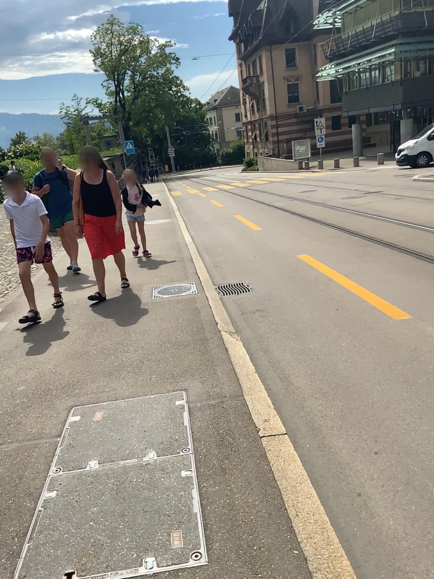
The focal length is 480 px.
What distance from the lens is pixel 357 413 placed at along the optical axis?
9.10 ft

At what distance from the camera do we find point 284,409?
2.92 m

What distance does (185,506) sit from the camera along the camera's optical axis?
2.08 metres

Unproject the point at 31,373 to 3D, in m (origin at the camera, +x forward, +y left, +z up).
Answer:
(3.56, 1.36, -0.67)

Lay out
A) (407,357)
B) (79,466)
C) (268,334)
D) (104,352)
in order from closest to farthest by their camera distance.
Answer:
(79,466)
(407,357)
(104,352)
(268,334)

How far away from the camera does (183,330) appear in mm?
4203

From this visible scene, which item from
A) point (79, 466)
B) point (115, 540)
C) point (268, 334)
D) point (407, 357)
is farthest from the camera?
point (268, 334)

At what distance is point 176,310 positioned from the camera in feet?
15.6

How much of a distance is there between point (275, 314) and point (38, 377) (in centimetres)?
216

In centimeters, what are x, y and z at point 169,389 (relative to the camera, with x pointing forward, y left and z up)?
(316, 31, -70)

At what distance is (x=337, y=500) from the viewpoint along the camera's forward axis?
2.14m

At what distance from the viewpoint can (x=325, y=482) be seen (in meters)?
2.26

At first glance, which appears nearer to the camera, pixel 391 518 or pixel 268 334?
pixel 391 518

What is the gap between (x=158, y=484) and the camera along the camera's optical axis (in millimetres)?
2238

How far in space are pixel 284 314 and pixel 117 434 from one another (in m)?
2.25

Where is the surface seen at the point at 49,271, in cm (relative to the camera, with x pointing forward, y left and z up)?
(459, 159, 11)

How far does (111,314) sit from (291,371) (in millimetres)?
2096

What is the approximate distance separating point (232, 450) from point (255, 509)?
44 cm

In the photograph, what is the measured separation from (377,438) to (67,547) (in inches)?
62.3

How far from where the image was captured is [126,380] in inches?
131

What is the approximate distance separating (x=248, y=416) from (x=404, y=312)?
2152mm

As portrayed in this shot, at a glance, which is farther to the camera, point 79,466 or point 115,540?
point 79,466
